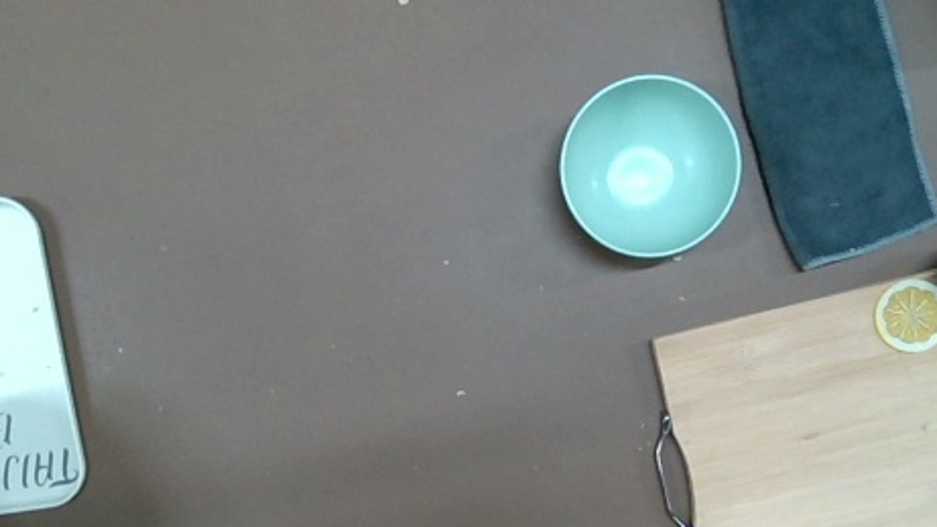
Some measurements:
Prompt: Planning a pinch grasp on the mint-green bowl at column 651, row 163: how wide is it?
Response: approximately 5.2 inches

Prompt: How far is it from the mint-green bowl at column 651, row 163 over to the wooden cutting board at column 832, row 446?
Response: approximately 10.7 inches

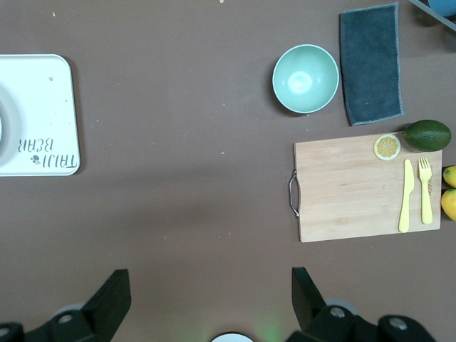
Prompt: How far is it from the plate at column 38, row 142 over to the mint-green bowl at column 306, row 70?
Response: approximately 24.5 inches

